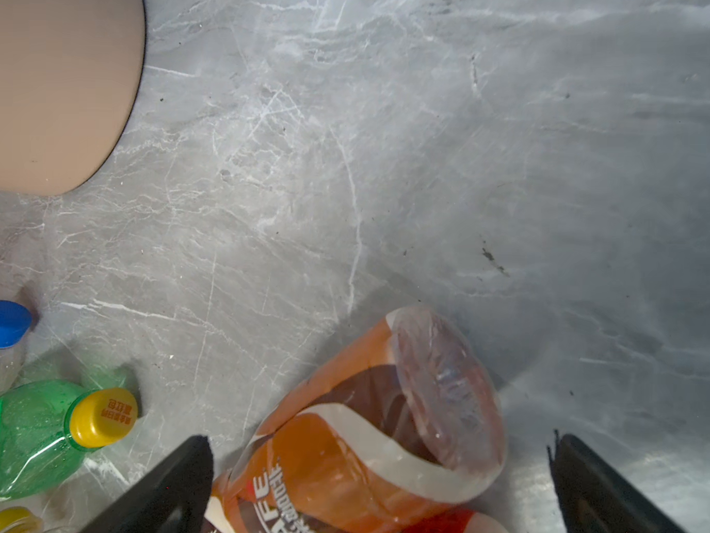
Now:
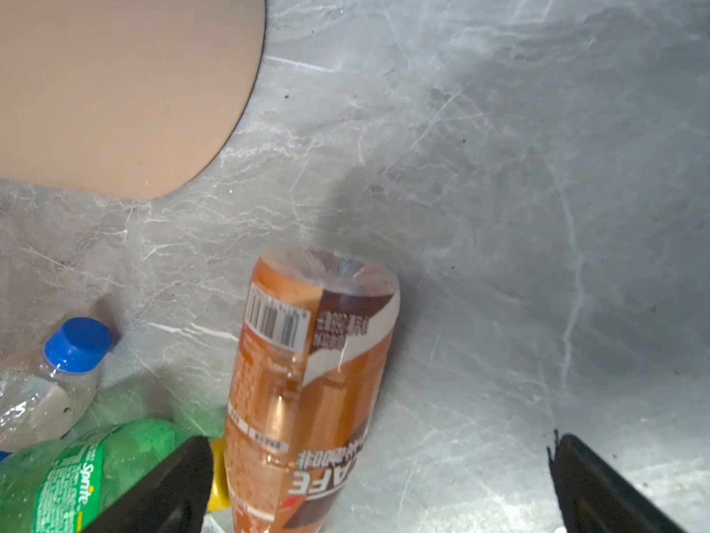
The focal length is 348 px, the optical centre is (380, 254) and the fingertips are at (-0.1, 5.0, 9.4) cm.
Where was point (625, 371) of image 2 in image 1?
[387, 303]
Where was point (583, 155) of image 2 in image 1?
[361, 135]
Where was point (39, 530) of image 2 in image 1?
out of view
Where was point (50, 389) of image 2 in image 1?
out of view
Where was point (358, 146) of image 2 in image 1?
[212, 138]
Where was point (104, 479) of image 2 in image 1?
[2, 424]
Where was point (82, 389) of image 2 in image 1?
[5, 363]
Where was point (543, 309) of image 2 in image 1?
[336, 260]
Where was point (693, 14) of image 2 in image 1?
[429, 20]
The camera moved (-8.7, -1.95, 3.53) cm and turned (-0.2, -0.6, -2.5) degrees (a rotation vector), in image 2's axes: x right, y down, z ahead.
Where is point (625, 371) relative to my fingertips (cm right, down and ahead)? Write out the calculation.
Match in image 1: (387, 303)
Lens distortion: small
Corrected for the turn = (387, 303) rotated by (0.2, 0.6, 2.5) degrees = (389, 302)
Shift in x = 389 − 625 = -236 px
Pixels from centre = 389 − 380 = 9 px
Depth = (focal length × move right − pixels from centre × move ahead) / shift = (348 × (-8.7) − 9 × 3.53) / (-236) = (-3027.6 − 31.77) / (-236) = -3059.37 / (-236) = 13.0 cm
Right of the camera ≈ 9.2 cm
Down from the camera ≈ 4.1 cm
From the fingertips = (right, down, depth) − fingertips = (9.2, 4.1, 13.0) − (-0.1, 5.0, 9.4) = (9.3, -0.9, 3.6) cm
Between the fingers? no
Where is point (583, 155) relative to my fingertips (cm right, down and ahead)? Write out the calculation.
Match in image 1: (361, 135)
Lens distortion: small
Corrected for the turn = (361, 135) rotated by (0.2, 0.6, 2.5) degrees = (370, 133)
Shift in x = 370 − 583 = -213 px
Pixels from centre = 370 − 380 = -10 px
Depth = (focal length × move right − pixels from centre × move ahead) / shift = (348 × (-8.7) − (-10) × 3.53) / (-213) = (-3027.6 − (-35.3)) / (-213) = -2992.3 / (-213) = 14.0 cm
Right of the camera ≈ 8.2 cm
Down from the camera ≈ -3.7 cm
From the fingertips = (right, down, depth) − fingertips = (8.2, -3.7, 14.0) − (-0.1, 5.0, 9.4) = (8.3, -8.7, 4.6) cm
Between the fingers? no
